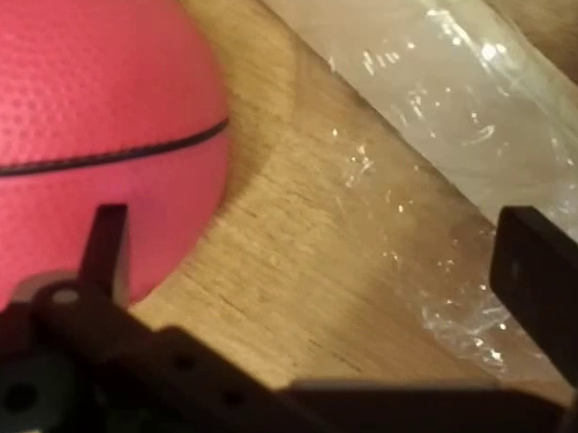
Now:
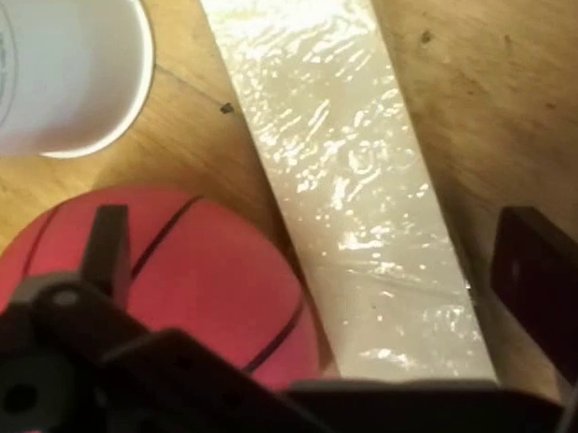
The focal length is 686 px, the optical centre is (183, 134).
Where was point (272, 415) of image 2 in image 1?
on the gripper
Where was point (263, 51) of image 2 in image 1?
out of view
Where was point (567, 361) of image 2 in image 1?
on the gripper
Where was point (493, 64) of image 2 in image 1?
out of view
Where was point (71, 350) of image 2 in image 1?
on the gripper
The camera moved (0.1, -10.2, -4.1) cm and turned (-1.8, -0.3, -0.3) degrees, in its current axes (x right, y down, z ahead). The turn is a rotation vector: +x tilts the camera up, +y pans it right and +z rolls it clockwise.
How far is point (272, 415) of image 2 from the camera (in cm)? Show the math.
In image 1: it moves with the camera, so can't triangulate
Depth by eye ≈ 8.1 cm
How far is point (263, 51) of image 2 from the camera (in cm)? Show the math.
In image 1: out of view, so can't triangulate
Depth by eye ≈ 25.5 cm
